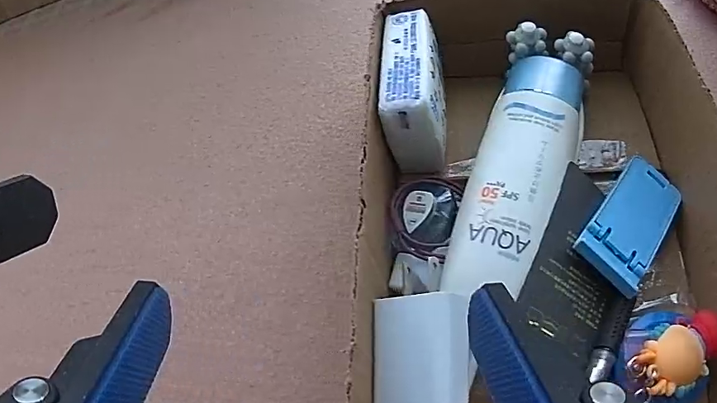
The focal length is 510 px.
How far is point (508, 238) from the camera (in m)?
0.202
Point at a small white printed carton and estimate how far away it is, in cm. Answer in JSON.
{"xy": [410, 96], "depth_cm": 23.3}
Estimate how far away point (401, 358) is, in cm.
17.9
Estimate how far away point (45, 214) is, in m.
0.123
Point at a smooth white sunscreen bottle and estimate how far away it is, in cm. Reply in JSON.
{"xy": [514, 195], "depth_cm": 21.1}
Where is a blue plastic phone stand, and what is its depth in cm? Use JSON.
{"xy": [629, 220], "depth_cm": 20.6}
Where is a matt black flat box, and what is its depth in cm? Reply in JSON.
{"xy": [563, 269], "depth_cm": 19.7}
